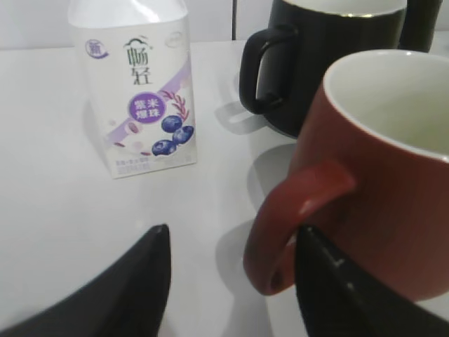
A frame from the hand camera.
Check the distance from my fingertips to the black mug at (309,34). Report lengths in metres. roughly 0.139 metres
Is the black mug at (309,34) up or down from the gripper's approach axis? The gripper should go up.
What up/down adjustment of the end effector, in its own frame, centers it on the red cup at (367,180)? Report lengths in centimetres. Go 2.3 centimetres up.
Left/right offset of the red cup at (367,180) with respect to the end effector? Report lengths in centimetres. About 4.6 centimetres to the right, I think.
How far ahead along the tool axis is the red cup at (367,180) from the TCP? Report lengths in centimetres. 0.6 centimetres forward.
